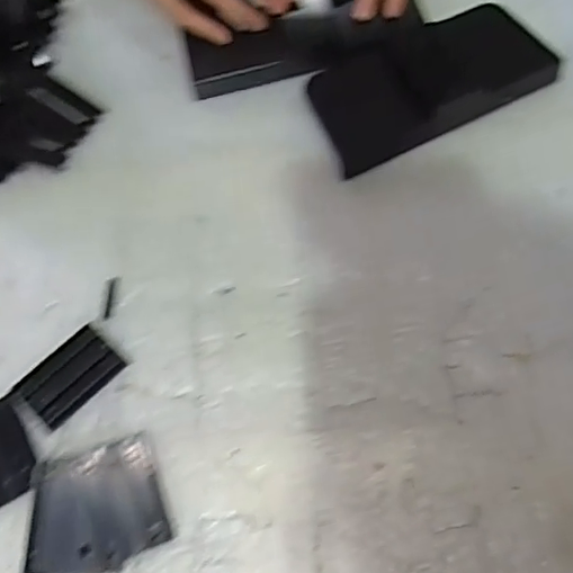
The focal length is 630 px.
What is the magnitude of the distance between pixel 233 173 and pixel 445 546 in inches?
10.00

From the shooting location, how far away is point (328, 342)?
352mm

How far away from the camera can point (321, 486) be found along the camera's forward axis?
31.8cm

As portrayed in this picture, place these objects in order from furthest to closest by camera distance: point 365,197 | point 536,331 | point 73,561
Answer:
point 365,197 → point 536,331 → point 73,561

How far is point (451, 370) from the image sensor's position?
34.0 centimetres

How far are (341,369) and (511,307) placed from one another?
0.104 meters

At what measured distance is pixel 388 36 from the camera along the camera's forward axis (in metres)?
0.423

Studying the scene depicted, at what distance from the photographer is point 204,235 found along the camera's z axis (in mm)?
396

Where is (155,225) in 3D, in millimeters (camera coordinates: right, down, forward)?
(-80, -37, 401)

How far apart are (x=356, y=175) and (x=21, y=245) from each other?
8.28 inches

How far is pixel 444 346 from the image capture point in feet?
1.132

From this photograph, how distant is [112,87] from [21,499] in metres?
0.272

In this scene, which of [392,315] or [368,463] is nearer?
[368,463]

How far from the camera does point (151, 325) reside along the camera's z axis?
367mm

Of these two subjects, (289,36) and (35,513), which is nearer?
(35,513)

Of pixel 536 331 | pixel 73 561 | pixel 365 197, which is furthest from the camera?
pixel 365 197

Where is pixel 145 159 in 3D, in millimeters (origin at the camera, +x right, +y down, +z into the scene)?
(-91, -82, 424)

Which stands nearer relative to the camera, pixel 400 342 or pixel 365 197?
pixel 400 342

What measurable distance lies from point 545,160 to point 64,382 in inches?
12.52

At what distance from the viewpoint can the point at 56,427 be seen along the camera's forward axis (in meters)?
0.346

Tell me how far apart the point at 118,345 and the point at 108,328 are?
0.012 meters

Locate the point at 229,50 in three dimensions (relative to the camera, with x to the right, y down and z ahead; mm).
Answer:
(-37, -155, 428)

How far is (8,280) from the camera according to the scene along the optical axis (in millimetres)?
394
